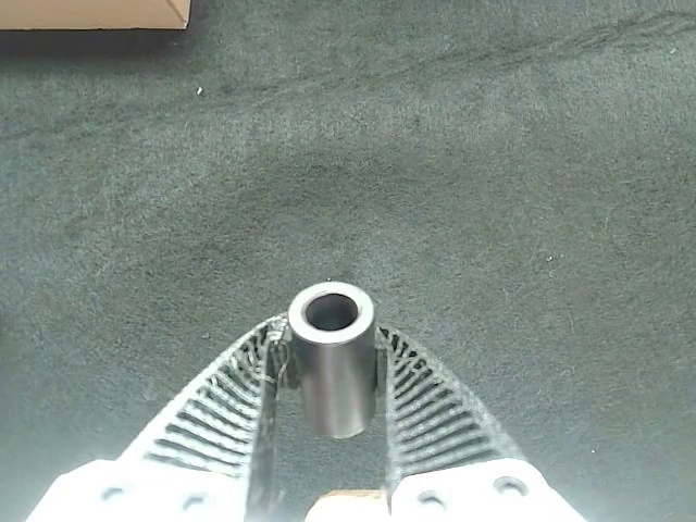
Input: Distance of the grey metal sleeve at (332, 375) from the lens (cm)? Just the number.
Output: 11.7
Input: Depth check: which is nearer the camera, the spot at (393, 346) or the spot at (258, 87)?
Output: spot at (393, 346)
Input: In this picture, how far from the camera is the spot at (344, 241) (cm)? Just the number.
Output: 25.5
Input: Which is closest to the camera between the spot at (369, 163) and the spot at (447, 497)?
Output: spot at (447, 497)
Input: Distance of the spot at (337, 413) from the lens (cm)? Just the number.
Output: 12.5
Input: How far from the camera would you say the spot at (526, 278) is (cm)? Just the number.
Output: 24.1
